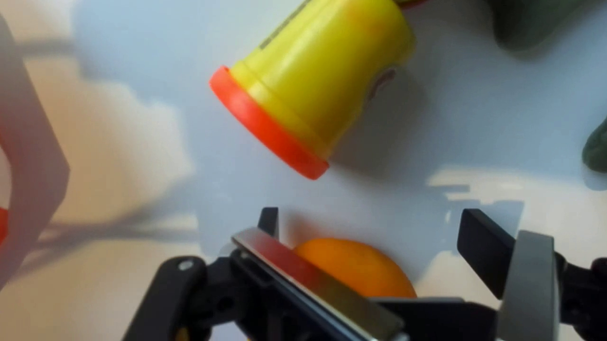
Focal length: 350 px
Prompt: is the point at <509, 18> nearer to camera compared to the yellow tub at <323, 70>
A. No
B. Yes
Response: A

Prompt: Taking depth into account, what's the distance between the metal-faced link at <317, 282> and the yellow tub at <323, 70>?
A. 118 mm
B. 60 mm
Response: B

Prompt: What distance is the point at <376, 258> from the camera at?
A. 301 mm
B. 546 mm
C. 92 mm
D. 166 mm
Response: D

Prompt: In three-dimensional space, how far apart are the point at <84, 93> and the point at <230, 262>?
A. 48 mm
B. 33 mm
C. 101 mm
D. 70 mm
Response: C

Prompt: What is the Euclidean distance between the point at <572, 229> and the point at <376, 258>?
A. 146 mm
B. 66 mm
C. 98 mm
D. 45 mm
Response: C

Prompt: Quick check: how far is the point at <544, 127> from the point at <264, 284>?
A. 262 mm
B. 138 mm
Response: B

Prompt: please estimate depth for the metal-faced link at <317, 282>
A. 90 mm
B. 57 mm
C. 36 mm
D. 141 mm
Response: A

Prompt: What is the depth value of the point at <572, 229>?
A. 171 mm
B. 275 mm
Response: A

